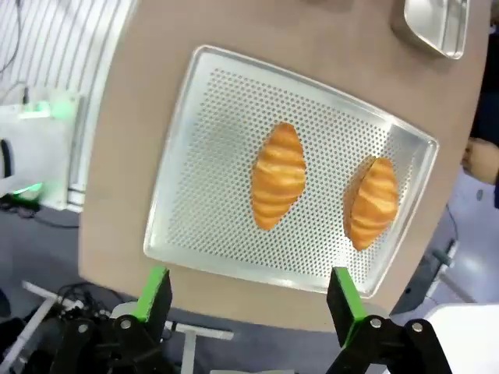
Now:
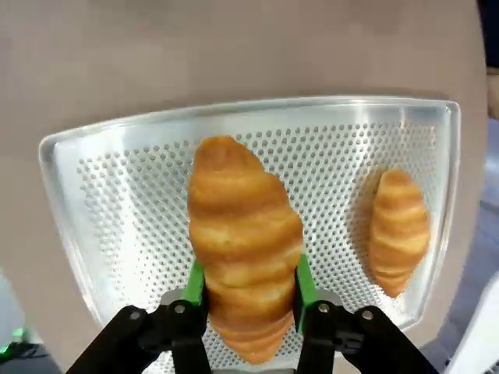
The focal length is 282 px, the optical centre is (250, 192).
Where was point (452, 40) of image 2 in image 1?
[449, 104]
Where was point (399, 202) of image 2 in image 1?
[382, 175]
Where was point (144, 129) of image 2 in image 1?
[261, 70]
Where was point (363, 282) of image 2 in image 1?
[341, 231]
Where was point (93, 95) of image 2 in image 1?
[241, 39]
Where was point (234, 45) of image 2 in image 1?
[324, 52]
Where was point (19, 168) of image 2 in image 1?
[168, 53]
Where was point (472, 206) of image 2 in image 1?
[430, 222]
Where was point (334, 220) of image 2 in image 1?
[338, 174]
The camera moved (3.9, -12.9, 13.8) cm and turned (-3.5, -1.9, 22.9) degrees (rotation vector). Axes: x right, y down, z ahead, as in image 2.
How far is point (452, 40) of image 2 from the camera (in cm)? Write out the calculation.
Match in image 1: (449, 104)
Lens distortion: too large to triangulate
Depth ≈ 22.3 cm
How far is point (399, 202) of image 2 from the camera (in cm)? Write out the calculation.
Match in image 1: (382, 175)
Lens distortion: too large to triangulate
Depth ≈ 22.7 cm
